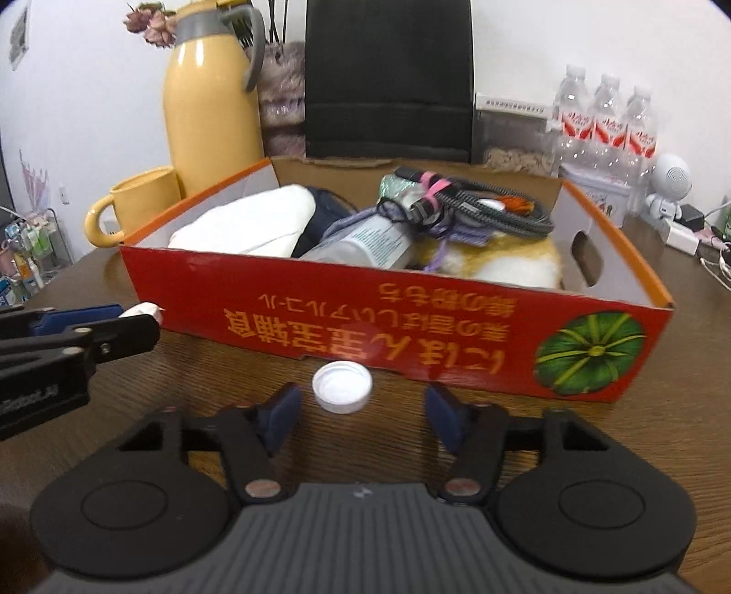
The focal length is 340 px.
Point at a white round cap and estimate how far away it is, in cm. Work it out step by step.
Location: (341, 384)
Endpoints: (312, 387), (371, 387)
Apparent span = 371 − 312 = 59 px
True span ≈ 3.0 cm
Depth = focal length × true span / apparent span = 340 × 3.0 / 59 = 17.3 cm
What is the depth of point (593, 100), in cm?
37.5
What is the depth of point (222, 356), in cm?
20.1
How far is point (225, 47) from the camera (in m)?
0.32
